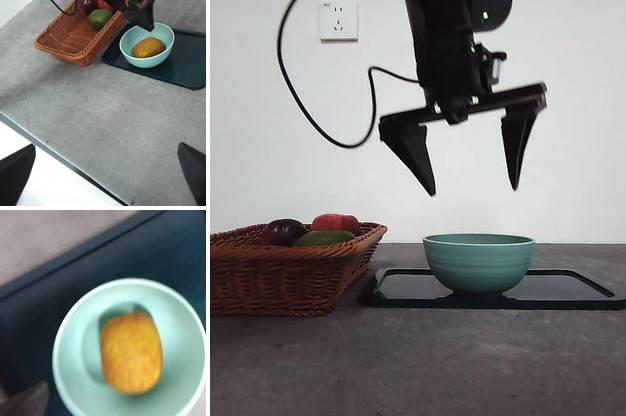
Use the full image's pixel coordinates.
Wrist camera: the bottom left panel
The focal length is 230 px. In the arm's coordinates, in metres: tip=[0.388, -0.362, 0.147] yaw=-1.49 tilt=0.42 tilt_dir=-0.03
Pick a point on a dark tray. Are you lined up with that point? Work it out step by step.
Dark tray: pixel (205, 270)
Where the gripper would land: (130, 372)
Offset right in the picture ≈ 0.078 m
Offset up in the picture ≈ 0.099 m
Picture right, in the arm's axes = (cos(yaw), sin(yaw)) = (cos(-1.49), sin(-1.49)) = (0.081, -0.997)
Picture up, in the arm's axes = (-sin(yaw), cos(yaw)) = (0.997, 0.081)
Move = offset right × picture right + offset up × picture up = 0.078 × (0.081, -0.997) + 0.099 × (0.997, 0.081) = (0.105, -0.070) m
Goal = tip + move = (0.388, -0.362) + (0.105, -0.070) = (0.493, -0.432) m
Length of the move = √(0.105² + (-0.070)²) = 0.126 m
Lined up (within 0.02 m)? 0.126 ≥ 0.02, so no
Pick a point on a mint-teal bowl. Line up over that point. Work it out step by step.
Mint-teal bowl: pixel (190, 376)
Where the gripper would land: (130, 372)
Offset right in the picture ≈ 0.050 m
Offset up in the picture ≈ -0.004 m
Picture right, in the arm's axes = (cos(yaw), sin(yaw)) = (cos(-1.49), sin(-1.49)) = (0.081, -0.997)
Picture up, in the arm's axes = (-sin(yaw), cos(yaw)) = (0.997, 0.081)
Move = offset right × picture right + offset up × picture up = 0.050 × (0.081, -0.997) + (-0.004) × (0.997, 0.081) = (0.000, -0.050) m
Goal = tip + move = (0.388, -0.362) + (0.000, -0.050) = (0.388, -0.412) m
Length of the move = √(0.000² + (-0.050)²) = 0.050 m
Lined up before the move (within 0.02 m)? 0.050 ≥ 0.02, so no
